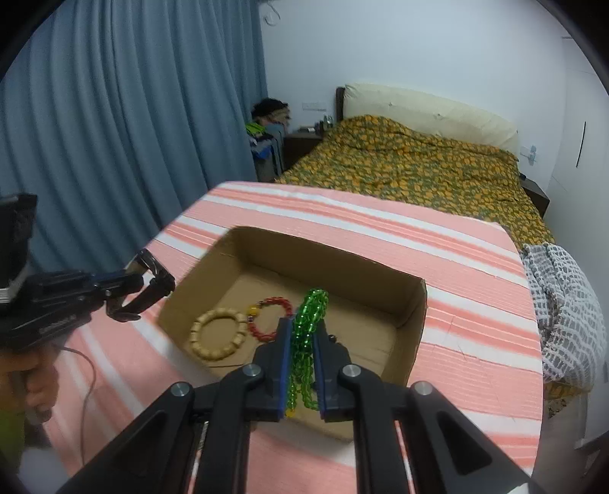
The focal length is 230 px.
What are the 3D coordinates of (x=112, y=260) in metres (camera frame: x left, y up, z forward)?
(1.133, 0.013, 1.076)

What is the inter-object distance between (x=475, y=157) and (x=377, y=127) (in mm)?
846

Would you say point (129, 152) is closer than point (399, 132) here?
Yes

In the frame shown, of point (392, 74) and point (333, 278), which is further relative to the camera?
point (392, 74)

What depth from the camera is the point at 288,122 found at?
217.2cm

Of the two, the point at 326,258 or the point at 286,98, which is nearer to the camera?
the point at 326,258

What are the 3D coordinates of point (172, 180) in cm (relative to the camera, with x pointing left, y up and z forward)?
(87.4, 56.6, 136.4)

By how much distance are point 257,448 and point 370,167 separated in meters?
1.557

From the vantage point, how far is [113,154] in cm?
88.5

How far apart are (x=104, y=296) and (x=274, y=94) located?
2673 millimetres

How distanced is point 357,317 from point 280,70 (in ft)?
8.417

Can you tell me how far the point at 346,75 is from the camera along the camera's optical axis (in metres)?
1.624

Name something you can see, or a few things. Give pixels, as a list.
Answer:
- wooden bead bracelet [219,334]
- red bead bracelet [268,317]

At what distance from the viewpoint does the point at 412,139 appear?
1522 mm

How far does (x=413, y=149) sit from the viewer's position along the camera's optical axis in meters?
1.494

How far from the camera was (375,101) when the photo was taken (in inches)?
62.31

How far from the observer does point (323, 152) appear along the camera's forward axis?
1602mm

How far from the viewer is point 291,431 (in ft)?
0.734
